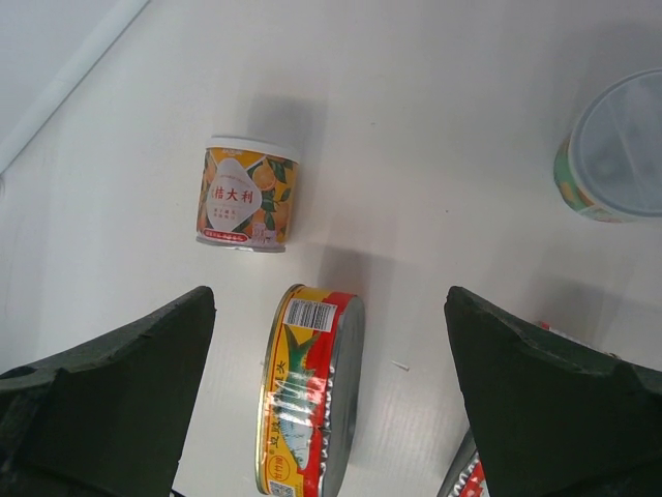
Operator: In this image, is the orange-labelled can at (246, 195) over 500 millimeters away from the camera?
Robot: Nope.
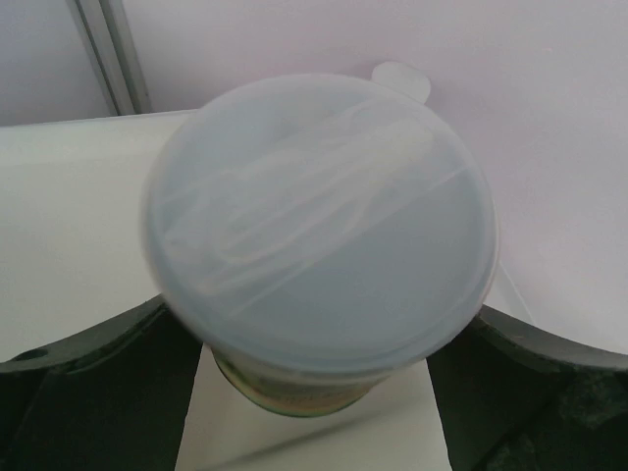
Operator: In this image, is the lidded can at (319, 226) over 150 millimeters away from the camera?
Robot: Nope.
